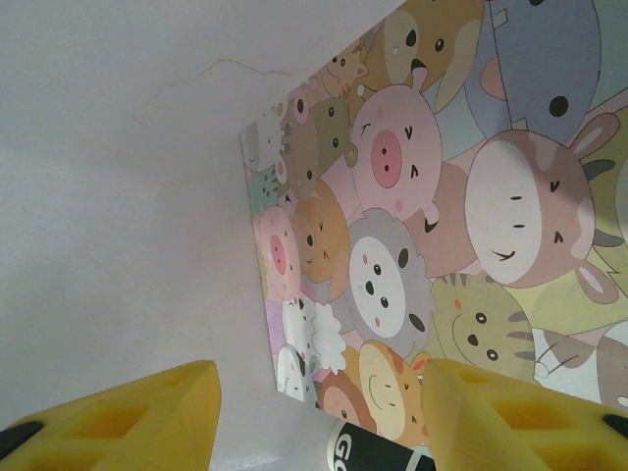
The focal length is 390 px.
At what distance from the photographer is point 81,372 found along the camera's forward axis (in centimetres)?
23.4

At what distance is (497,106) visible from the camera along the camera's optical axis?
5.54 inches

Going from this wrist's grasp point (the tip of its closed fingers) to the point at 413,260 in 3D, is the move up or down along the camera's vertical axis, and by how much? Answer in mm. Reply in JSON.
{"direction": "up", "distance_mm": 23}

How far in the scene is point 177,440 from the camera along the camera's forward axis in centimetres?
6.8

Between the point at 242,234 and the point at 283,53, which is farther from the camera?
the point at 283,53

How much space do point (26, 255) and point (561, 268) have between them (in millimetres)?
270

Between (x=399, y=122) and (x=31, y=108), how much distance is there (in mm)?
221

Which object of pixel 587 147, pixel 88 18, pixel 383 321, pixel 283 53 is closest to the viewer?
pixel 587 147

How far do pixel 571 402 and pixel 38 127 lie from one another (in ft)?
0.95

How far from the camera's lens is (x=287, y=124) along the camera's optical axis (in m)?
0.26

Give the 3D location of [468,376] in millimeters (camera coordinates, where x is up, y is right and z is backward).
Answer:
(-29, 32, -80)

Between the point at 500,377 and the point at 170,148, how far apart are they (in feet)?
0.86

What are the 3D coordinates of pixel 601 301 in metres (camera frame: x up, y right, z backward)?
(-0.021, 0.090, -0.120)

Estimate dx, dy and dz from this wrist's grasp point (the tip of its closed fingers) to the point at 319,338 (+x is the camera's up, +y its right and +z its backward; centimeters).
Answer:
(-3.2, 0.2, -15.7)

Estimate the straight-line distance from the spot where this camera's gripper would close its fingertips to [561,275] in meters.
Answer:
0.09

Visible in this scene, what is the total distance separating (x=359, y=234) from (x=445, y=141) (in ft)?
0.23

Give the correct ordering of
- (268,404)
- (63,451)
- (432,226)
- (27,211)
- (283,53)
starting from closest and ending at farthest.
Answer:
(63,451)
(432,226)
(27,211)
(268,404)
(283,53)

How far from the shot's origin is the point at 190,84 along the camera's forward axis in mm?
294

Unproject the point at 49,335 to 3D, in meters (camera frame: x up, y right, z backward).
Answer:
(-0.059, -0.157, -0.227)

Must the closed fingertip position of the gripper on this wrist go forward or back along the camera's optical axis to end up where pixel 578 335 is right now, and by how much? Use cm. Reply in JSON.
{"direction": "forward", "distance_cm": 3.3}

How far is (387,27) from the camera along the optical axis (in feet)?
0.59

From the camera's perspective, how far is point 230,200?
0.994ft

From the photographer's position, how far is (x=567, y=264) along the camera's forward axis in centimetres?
12.7

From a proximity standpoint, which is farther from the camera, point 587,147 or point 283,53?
point 283,53

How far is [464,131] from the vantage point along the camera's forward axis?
15.3 cm

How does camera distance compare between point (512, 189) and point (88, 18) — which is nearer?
point (512, 189)

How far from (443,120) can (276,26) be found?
0.819 ft
